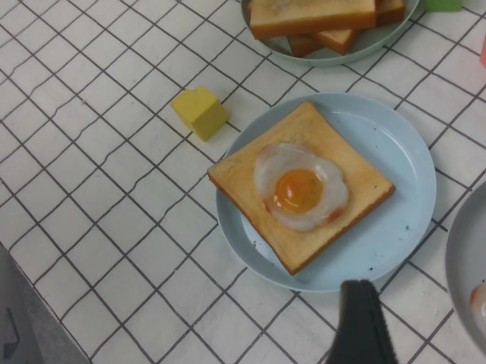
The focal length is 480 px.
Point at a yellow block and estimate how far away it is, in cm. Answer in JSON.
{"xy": [202, 113], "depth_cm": 45.9}
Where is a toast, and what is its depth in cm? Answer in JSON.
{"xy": [303, 128], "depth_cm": 43.8}
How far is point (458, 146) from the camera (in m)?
0.425
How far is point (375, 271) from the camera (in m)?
0.390
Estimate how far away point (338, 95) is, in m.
0.452
